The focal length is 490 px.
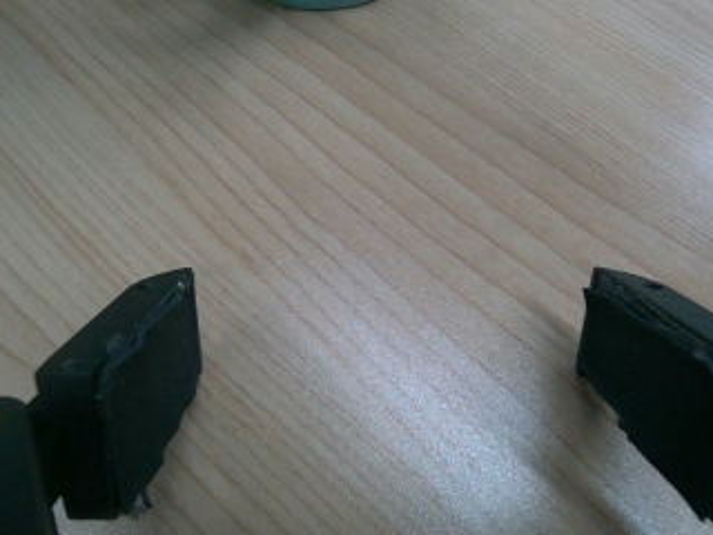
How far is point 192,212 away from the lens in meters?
0.12

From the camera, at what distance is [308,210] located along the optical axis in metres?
0.12

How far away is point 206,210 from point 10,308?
4.9 centimetres

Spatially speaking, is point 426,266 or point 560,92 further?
point 560,92

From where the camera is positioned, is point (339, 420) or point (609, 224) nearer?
point (339, 420)

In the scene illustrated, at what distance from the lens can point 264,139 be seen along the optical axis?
0.13 metres

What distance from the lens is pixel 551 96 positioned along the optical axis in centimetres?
14.1

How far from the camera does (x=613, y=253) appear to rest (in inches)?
4.58

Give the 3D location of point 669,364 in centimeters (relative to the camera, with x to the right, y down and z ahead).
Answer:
(4.1, 1.3, 6.4)

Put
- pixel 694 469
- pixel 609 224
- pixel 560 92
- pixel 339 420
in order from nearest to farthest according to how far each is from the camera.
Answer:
1. pixel 694 469
2. pixel 339 420
3. pixel 609 224
4. pixel 560 92

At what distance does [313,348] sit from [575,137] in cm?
9.2

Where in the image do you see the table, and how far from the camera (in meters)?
(377, 201), 0.123 meters

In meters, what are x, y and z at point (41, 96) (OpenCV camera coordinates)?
(-0.093, -0.050, 0.140)

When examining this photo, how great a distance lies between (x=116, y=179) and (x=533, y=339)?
110 millimetres

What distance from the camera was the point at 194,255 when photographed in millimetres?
115

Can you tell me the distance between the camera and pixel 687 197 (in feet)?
0.41

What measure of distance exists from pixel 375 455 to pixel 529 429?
31 millimetres

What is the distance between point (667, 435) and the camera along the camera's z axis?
66mm
